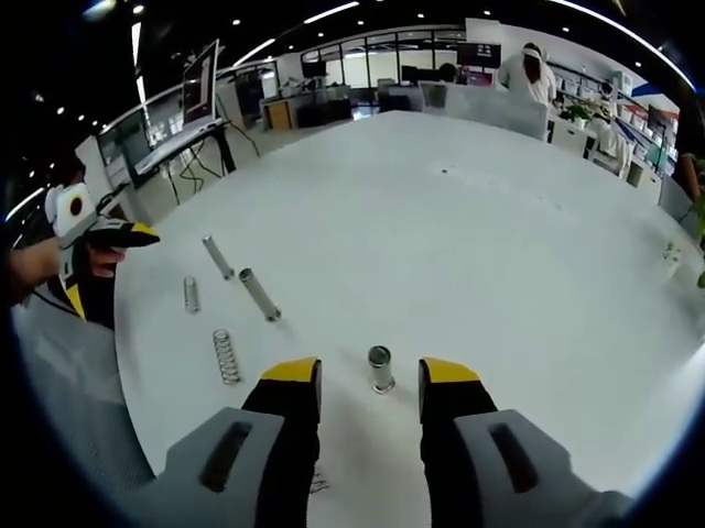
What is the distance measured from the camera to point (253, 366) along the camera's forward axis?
161 mm

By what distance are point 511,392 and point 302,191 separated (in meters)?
0.385

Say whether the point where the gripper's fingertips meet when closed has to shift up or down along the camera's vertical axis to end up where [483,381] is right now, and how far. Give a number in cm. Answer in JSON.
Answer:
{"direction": "down", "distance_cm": 2.6}

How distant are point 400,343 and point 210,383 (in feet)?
0.543

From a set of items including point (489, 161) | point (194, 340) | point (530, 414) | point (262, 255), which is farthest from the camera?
point (489, 161)

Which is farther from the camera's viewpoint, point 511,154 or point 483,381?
point 511,154

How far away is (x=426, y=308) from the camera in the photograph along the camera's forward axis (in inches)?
7.40

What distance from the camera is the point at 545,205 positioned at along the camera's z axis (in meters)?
0.289

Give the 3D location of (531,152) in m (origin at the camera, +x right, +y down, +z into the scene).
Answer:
(0.493, -0.313, 0.491)

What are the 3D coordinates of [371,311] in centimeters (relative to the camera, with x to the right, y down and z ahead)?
(0.8, 4.4, 19.2)

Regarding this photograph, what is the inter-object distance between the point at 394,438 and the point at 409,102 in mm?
4468

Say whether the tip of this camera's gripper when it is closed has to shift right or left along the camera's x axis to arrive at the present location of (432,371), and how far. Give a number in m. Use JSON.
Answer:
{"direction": "right", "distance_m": 0.027}

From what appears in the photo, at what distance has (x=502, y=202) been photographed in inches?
11.66

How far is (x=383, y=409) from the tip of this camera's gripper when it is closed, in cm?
4.1

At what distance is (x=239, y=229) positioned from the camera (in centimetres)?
31.1

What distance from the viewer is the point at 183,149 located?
41.2cm

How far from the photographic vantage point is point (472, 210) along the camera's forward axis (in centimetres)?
28.5

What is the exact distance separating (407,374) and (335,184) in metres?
0.316

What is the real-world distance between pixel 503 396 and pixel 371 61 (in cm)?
579.1

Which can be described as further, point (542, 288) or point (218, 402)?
point (542, 288)

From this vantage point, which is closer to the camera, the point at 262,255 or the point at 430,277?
the point at 430,277

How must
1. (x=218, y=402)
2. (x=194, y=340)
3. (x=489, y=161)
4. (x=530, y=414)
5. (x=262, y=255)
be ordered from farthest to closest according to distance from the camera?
(x=489, y=161), (x=262, y=255), (x=194, y=340), (x=218, y=402), (x=530, y=414)

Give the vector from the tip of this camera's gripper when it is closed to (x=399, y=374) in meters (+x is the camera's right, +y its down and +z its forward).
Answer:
(0.023, 0.020, 0.025)

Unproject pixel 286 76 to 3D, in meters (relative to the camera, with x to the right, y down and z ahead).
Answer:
(-1.629, -3.990, 3.710)

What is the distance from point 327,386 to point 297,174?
1.302 feet

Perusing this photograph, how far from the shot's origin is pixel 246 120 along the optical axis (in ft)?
12.481

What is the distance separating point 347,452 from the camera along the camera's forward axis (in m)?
0.112
